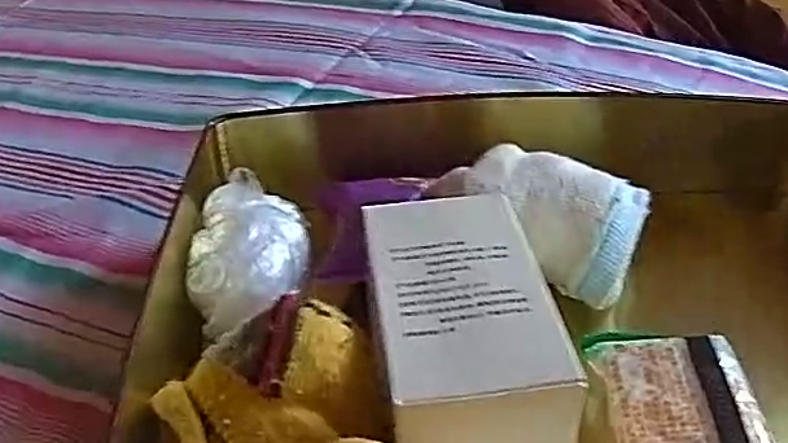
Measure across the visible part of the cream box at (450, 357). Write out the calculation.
Physical span ~ 5.0 cm
Opposite edges: (386, 370), (569, 336)
Span in the image = sqrt((569 - 386)**2 + (370 - 336)**2) = 186 px
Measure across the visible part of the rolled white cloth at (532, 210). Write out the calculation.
Physical span ~ 7.5 cm
Opposite edges: (449, 173), (633, 255)
Span in the image = sqrt((633 - 449)**2 + (255 - 173)**2) = 201 px
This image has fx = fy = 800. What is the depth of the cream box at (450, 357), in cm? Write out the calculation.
Depth = focal length * physical span / span in the image = 800 * 5.0 / 186 = 21.5 cm
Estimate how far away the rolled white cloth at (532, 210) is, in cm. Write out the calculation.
Depth = focal length * physical span / span in the image = 800 * 7.5 / 201 = 29.9 cm
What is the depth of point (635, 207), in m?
0.30
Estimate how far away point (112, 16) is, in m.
0.53
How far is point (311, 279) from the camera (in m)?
0.29
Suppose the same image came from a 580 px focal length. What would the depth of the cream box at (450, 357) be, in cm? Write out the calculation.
Depth = focal length * physical span / span in the image = 580 * 5.0 / 186 = 15.6 cm
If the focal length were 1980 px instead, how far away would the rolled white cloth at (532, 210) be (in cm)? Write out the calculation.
Depth = focal length * physical span / span in the image = 1980 * 7.5 / 201 = 73.9 cm
